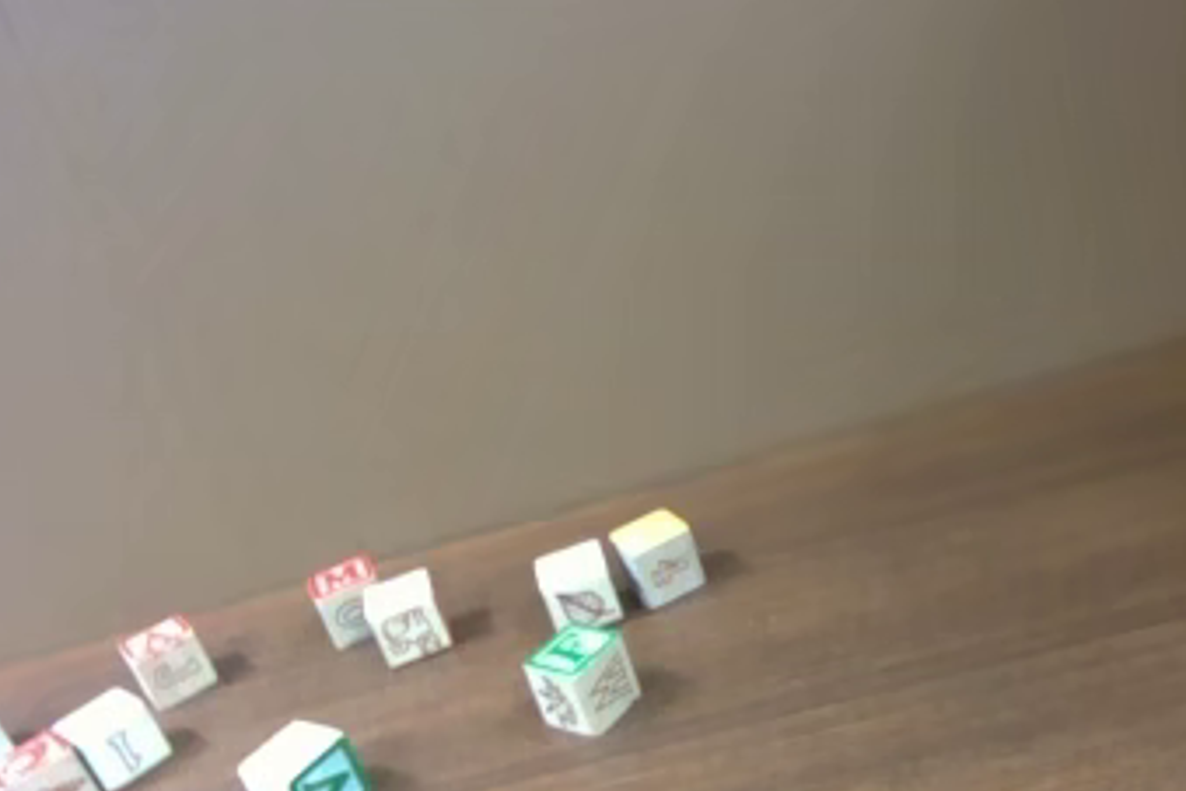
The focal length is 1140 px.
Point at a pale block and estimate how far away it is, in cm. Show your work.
Position in the image: (113, 729)
Edge pixels: (88, 704), (138, 771)
Span in pixels = √((138 − 88)² + (771 − 704)²) = 84 px
Real span ≈ 3.6 cm
Distance = focal length × real span ÷ span in pixels = 1140 × 3.6 ÷ 84 = 48.9 cm
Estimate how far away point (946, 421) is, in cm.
61.8
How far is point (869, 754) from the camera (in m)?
0.391
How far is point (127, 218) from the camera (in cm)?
54.7
